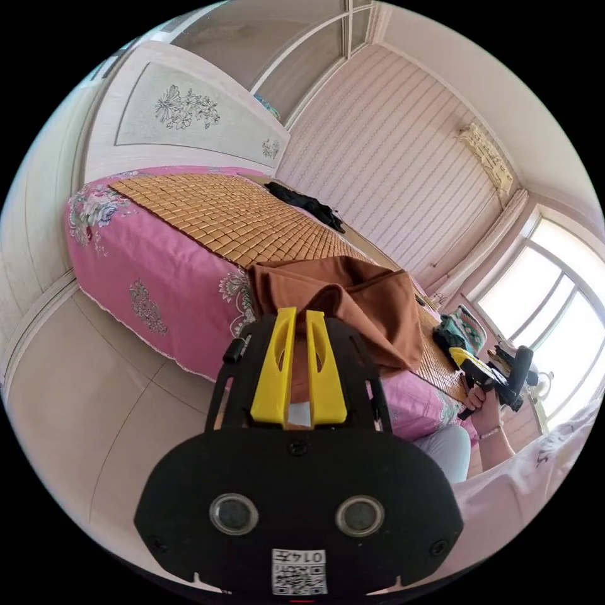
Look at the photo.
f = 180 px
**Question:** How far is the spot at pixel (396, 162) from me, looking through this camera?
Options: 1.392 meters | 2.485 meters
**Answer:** 1.392 meters

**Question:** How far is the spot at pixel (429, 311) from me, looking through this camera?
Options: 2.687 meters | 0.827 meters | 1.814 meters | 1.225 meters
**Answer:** 1.225 meters

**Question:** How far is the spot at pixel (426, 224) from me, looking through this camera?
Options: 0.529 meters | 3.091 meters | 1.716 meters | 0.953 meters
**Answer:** 1.716 meters

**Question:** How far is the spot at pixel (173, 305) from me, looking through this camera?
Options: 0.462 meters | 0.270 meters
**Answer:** 0.270 meters

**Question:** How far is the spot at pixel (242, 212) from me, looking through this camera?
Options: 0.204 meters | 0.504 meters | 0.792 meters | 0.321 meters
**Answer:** 0.504 meters

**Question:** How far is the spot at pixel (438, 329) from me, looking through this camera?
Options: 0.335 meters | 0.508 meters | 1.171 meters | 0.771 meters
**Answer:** 0.771 meters

